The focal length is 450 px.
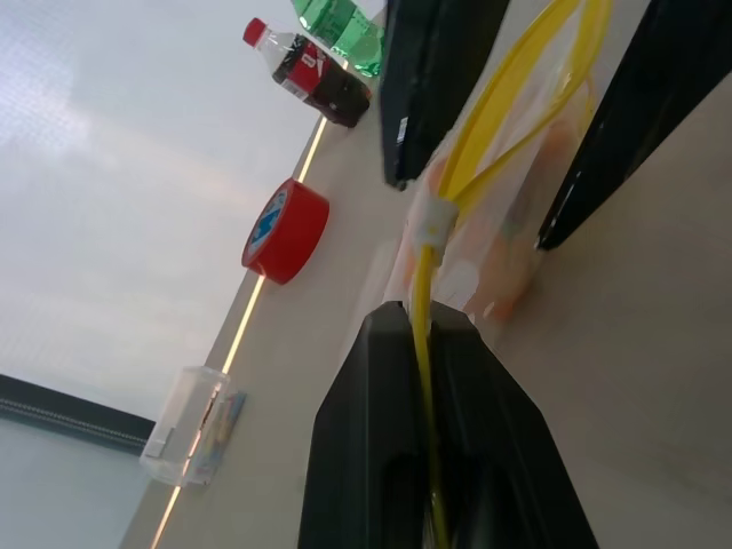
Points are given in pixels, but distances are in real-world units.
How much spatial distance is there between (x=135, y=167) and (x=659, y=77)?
31.60 inches

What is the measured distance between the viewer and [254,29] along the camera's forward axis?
1.570 ft

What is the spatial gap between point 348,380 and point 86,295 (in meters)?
0.769

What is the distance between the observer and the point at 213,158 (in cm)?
79.8

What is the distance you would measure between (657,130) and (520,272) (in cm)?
10.3

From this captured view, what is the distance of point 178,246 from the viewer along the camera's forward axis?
76.8 cm

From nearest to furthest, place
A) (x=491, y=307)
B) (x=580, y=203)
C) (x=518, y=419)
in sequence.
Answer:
(x=518, y=419)
(x=580, y=203)
(x=491, y=307)

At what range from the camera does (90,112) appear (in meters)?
0.709

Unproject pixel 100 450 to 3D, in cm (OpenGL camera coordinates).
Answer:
(-41.3, -27.0, -69.6)

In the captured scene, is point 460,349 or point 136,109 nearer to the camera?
point 460,349

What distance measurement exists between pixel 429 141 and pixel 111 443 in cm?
79.3

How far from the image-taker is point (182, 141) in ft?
2.540

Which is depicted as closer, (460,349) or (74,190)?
(460,349)

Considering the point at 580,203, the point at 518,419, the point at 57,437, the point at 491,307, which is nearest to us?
the point at 518,419

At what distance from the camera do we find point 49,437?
0.667 meters

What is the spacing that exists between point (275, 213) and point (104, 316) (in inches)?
16.42

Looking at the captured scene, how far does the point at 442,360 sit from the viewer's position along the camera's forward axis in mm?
69

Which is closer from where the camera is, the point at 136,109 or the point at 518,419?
the point at 518,419

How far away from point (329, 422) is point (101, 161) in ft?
2.620

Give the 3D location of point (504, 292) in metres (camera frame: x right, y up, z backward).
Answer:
(0.055, -0.006, -0.179)

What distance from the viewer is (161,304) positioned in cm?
75.4

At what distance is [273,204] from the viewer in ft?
1.654

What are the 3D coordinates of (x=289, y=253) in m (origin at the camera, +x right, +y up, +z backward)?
(-0.076, 0.023, -0.451)
